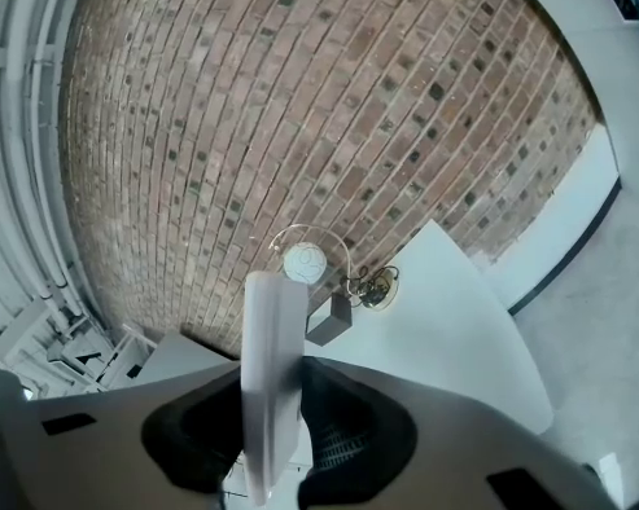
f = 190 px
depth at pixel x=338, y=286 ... 81 centimeters
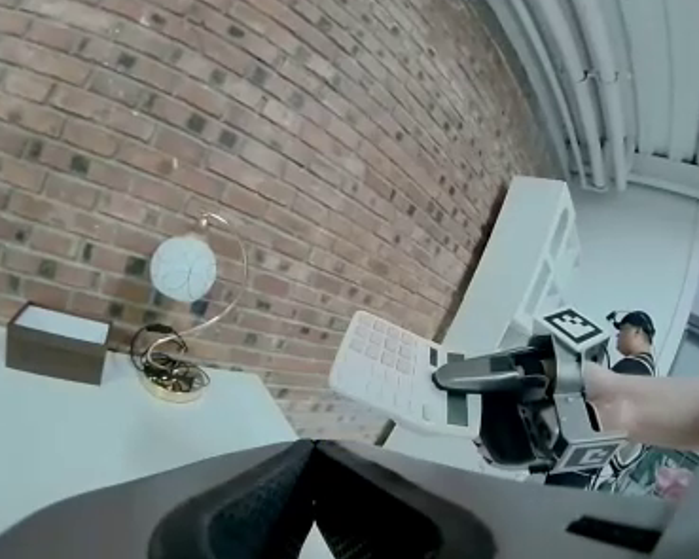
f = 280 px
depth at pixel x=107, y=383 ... 44 centimeters
